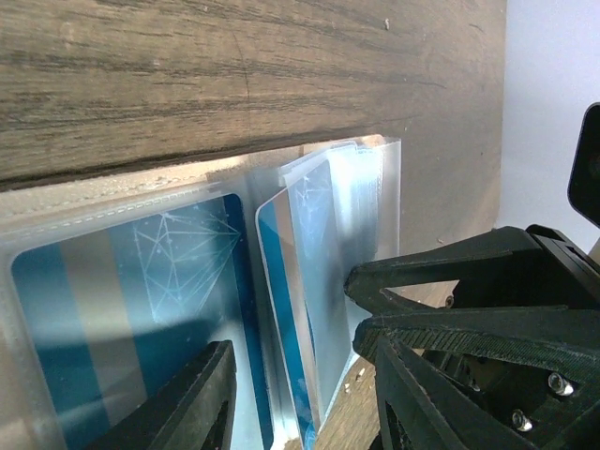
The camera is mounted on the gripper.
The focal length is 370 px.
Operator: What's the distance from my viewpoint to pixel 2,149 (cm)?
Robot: 6.2 cm.
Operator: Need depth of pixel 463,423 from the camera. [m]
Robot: 0.055 m.
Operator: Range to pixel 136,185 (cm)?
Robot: 7.9 cm.
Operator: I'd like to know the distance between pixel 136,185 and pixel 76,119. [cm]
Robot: 1.7 cm.
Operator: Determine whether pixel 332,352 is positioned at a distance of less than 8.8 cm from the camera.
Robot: No.
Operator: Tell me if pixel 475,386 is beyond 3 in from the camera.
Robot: Yes.
